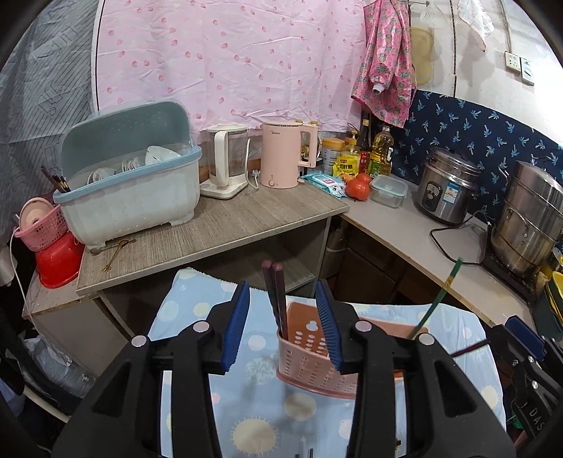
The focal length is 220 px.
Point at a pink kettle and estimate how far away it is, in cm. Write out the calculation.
Pixel: (280, 162)
Edge pixels: (261, 154), (316, 155)
Size in the image = √((316 - 261)² + (155 - 154)²) = 55 px
Real size ≈ 18.9 cm
Distance from the camera = focal length × real size / size in the image = 220 × 18.9 / 55 = 75.6 cm
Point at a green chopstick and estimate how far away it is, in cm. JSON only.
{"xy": [419, 326], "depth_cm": 21.5}
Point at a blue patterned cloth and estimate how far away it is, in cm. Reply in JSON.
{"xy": [245, 414], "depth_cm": 22.9}
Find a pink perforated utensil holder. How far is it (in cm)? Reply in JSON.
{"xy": [305, 366], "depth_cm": 22.7}
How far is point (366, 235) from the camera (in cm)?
77.2
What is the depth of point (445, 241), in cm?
57.8
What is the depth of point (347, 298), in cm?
96.4
